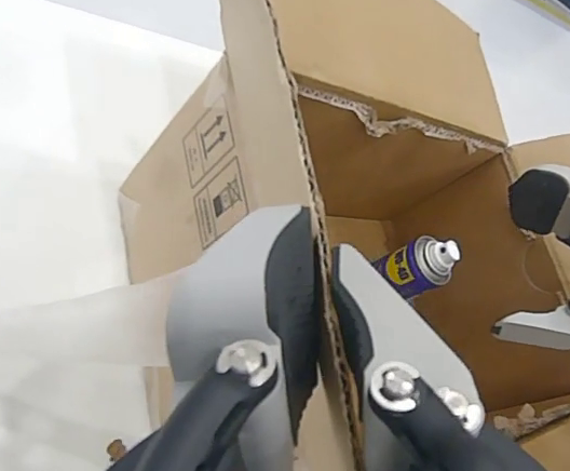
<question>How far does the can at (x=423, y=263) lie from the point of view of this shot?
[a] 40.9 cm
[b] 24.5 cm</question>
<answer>[a] 40.9 cm</answer>
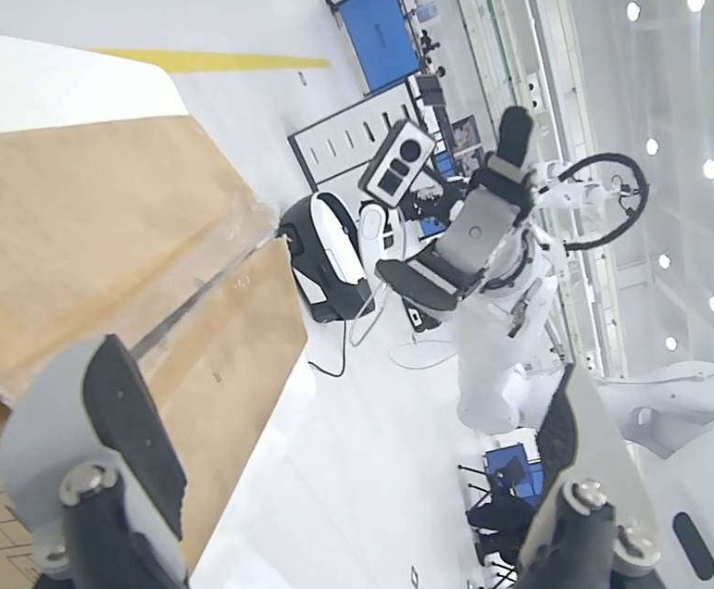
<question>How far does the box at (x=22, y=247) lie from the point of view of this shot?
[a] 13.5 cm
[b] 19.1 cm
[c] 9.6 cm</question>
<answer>[b] 19.1 cm</answer>
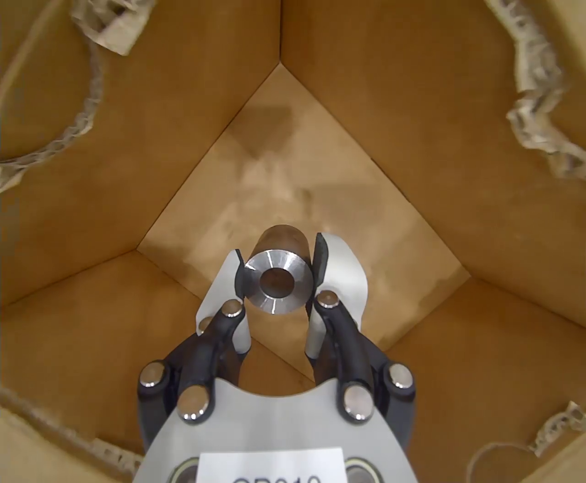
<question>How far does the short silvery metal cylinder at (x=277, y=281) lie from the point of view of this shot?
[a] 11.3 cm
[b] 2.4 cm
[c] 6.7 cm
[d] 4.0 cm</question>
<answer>[a] 11.3 cm</answer>
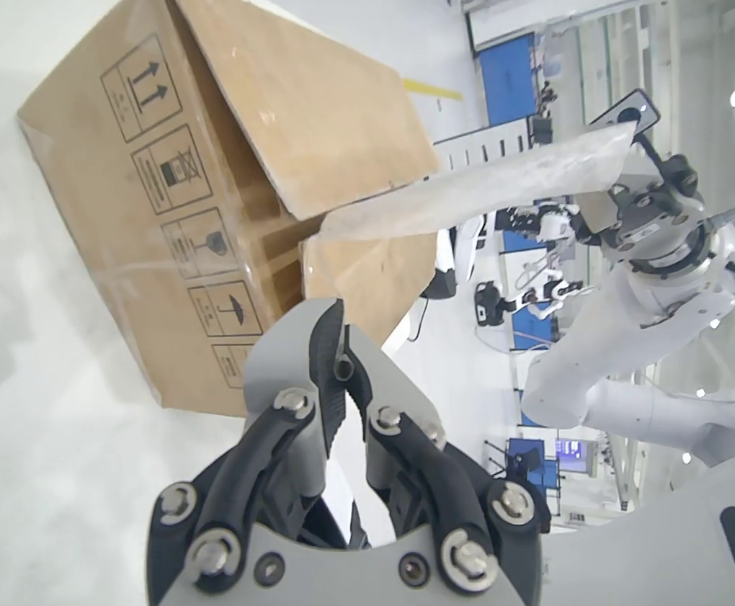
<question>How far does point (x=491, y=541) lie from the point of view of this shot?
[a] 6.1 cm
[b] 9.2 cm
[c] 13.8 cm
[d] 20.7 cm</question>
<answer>[a] 6.1 cm</answer>
